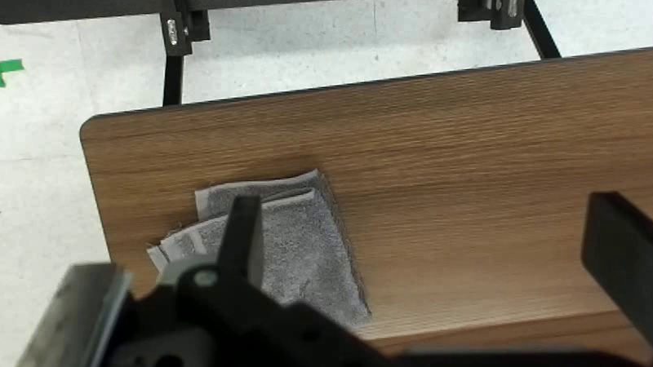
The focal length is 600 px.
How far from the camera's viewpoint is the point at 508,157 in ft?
1.897

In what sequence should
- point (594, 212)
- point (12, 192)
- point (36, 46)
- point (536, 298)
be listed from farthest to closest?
1. point (12, 192)
2. point (36, 46)
3. point (536, 298)
4. point (594, 212)

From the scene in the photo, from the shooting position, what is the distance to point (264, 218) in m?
0.563

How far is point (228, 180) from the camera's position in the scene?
584 millimetres

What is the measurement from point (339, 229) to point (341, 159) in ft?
0.220

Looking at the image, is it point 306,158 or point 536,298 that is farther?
point 536,298

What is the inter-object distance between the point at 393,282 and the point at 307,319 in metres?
0.544

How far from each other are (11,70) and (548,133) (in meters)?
1.125

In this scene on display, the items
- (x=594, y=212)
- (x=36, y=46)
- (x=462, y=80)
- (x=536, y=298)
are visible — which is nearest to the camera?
(x=594, y=212)

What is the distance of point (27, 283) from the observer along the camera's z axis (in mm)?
1451

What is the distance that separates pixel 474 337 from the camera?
2.147ft

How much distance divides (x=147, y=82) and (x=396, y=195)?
84.9 cm

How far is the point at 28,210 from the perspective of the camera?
1.379 meters

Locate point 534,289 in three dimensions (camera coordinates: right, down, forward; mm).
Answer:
(217, 110, 634)

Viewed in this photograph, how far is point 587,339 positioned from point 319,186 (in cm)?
34.6

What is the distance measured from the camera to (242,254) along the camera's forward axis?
12.5 centimetres

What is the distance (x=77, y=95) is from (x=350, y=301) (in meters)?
0.939

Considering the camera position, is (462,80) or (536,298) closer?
(462,80)

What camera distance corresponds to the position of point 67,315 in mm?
102

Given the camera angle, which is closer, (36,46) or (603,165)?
(603,165)

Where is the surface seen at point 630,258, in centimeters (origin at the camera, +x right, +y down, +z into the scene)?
(7.1, 1.7, 14.1)

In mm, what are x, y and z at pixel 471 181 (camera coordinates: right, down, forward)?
(142, -2, 587)

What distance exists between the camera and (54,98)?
1.278m
